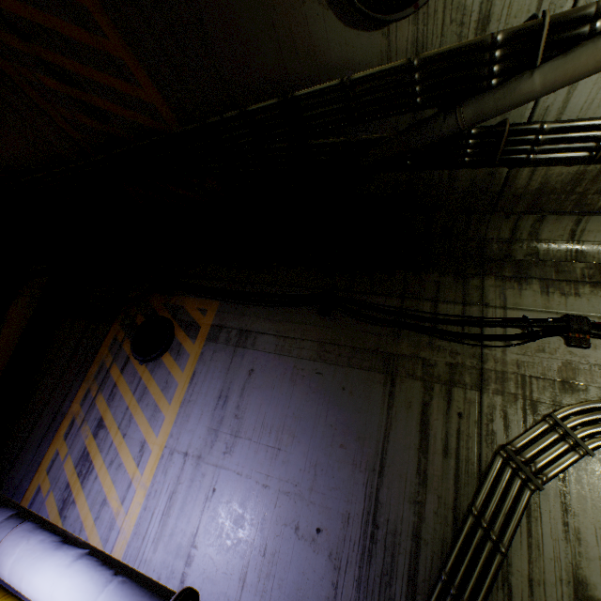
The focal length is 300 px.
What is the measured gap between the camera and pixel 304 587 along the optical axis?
3.16m

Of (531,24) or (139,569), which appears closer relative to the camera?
(531,24)

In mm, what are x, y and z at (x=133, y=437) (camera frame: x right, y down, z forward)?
(-2474, 2028, 4461)

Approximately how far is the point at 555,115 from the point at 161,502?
6145 millimetres

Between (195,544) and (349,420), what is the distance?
237 centimetres

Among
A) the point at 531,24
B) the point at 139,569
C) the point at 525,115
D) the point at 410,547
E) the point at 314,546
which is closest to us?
the point at 531,24

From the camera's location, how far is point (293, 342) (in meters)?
4.43

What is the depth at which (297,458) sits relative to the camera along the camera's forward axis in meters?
3.72

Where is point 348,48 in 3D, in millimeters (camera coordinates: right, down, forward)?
(435, -2266, 2701)

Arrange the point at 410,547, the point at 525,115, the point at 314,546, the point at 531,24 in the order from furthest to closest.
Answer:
the point at 314,546, the point at 410,547, the point at 525,115, the point at 531,24

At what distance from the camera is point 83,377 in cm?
522

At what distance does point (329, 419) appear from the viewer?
12.5 feet

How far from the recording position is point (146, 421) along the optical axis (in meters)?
4.52

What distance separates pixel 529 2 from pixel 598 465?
406cm

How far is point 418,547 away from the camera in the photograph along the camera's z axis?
305cm

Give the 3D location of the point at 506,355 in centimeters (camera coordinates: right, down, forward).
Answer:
(246, 66, 359)

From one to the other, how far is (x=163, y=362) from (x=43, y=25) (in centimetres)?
432

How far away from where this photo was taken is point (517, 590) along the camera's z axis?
2.74m

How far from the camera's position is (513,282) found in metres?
3.95

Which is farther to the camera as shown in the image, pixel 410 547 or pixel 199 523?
pixel 199 523

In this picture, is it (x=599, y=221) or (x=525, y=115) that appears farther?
(x=599, y=221)

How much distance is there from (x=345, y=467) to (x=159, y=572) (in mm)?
2560

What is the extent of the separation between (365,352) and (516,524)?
2.21 m
